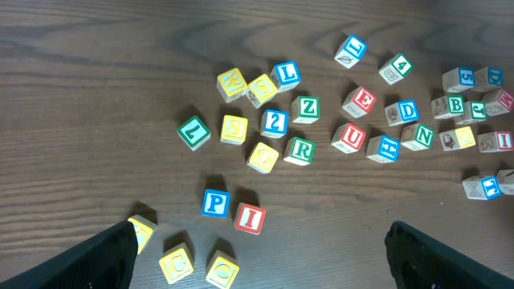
Q1. If a laser pointer held at the yellow block at column 464, row 133 put its dot on the blue block at column 217, row 197, in which direction across the image was it shining, right or left?
Options: right | left
A1. left

Q2. Which way could the blue block at column 217, row 197 slide in the image and risk hitting the cube at column 395, row 71, left or right?
Options: right | left
A2. right

Q3. If this photo were printed as a transparency, would the yellow block at column 464, row 133 appear on the left or right when viewed face-up?
Options: left | right
A3. right

Q4. Turn the image upside down: which of the blue block at column 217, row 197 or the yellow block at column 464, row 133 would now appear higher?
Options: the blue block | the yellow block
A4. the blue block

